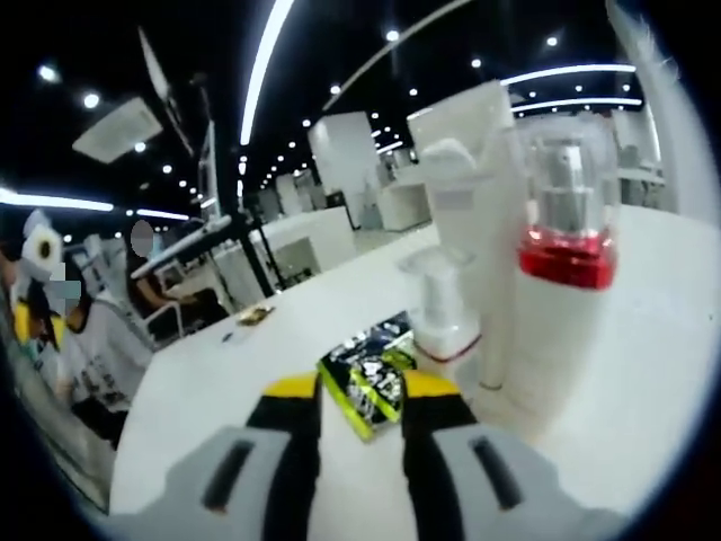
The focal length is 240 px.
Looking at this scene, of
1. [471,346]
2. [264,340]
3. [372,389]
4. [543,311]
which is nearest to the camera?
[543,311]

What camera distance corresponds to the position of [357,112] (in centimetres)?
412.5

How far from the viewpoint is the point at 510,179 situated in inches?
2.56

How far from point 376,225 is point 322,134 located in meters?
2.113

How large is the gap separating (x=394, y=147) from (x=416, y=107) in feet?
3.836

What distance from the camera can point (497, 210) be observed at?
7.4cm

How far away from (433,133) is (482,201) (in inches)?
1.56

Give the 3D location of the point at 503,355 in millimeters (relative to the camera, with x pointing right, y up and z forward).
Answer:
(67, -41, 92)

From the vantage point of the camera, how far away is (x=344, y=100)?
3.704 metres

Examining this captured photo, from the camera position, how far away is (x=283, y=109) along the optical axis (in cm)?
331.9

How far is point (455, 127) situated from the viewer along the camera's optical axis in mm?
78

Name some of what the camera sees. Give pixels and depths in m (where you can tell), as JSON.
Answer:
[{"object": "short clear-capped bottle", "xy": [442, 316]}, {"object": "tall white tube", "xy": [473, 169], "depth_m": 0.077}, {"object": "green-and-black packet", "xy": [366, 383], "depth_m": 0.186}, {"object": "red collar", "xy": [567, 271]}]

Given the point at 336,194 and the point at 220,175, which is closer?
the point at 220,175

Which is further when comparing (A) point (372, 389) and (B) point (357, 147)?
(B) point (357, 147)

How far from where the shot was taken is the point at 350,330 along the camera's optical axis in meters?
0.279

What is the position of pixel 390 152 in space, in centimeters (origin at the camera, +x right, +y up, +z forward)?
(68.1, 270.5, 500.1)

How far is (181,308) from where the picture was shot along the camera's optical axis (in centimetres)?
111.1

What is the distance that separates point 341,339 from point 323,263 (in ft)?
5.640
